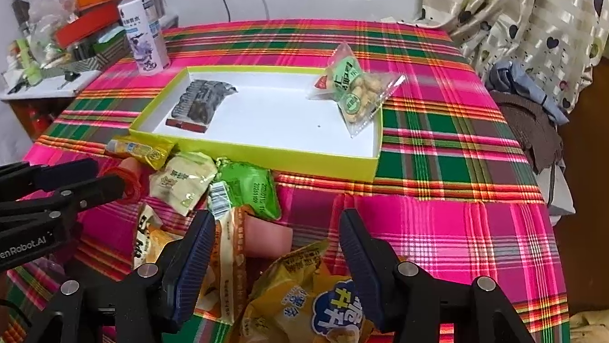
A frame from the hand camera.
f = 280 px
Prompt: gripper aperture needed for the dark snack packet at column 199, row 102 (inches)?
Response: 3.1 inches

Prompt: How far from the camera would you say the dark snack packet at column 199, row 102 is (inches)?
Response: 13.5 inches

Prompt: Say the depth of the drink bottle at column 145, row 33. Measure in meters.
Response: 0.423 meters

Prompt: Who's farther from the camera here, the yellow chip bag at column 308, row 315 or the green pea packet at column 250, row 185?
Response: The green pea packet

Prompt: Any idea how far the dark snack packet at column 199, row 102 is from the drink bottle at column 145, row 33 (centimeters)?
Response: 20.5 centimeters

